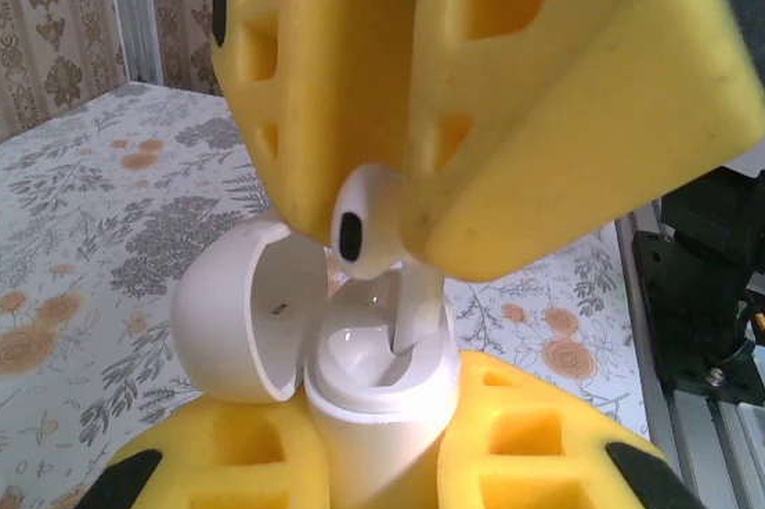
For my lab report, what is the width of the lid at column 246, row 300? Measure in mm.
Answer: 18 mm.
